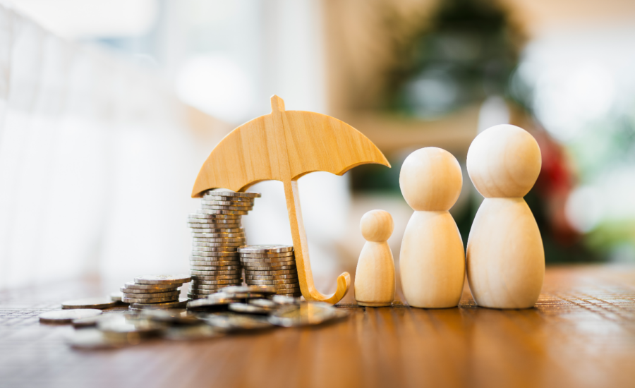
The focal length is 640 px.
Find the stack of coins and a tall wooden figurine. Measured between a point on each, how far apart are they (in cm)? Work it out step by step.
Stack of coins: at (217, 241), depth ≈ 25.3 cm
Tall wooden figurine: at (505, 220), depth ≈ 24.0 cm
Difference across the image ≈ 11.0 cm
Depth difference = 25.3 - 24.0 = 1.3 cm
Straight-line distance = √(difference across the image² + depth difference²) = √(11.0² + 1.3²) = 11.1 cm
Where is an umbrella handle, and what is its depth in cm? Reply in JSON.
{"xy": [304, 251], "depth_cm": 25.8}
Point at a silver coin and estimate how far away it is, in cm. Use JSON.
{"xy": [306, 314], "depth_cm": 22.2}
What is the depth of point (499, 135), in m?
0.24
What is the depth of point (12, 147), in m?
0.32
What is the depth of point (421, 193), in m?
0.24
